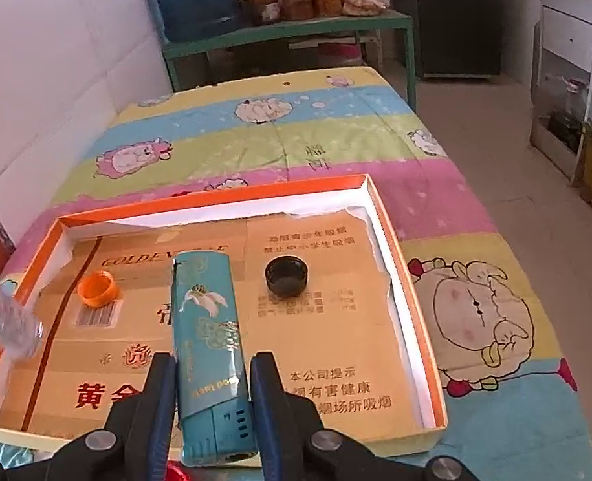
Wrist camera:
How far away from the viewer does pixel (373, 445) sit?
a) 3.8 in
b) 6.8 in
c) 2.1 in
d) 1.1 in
b
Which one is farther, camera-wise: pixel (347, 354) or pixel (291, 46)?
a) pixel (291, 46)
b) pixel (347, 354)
a
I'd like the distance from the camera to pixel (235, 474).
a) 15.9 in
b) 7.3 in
b
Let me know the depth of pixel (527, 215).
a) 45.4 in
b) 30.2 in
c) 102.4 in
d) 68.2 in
a
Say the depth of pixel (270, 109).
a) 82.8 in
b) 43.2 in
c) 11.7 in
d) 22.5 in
d
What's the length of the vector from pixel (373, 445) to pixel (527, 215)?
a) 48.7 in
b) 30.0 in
a
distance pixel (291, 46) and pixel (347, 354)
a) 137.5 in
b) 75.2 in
b
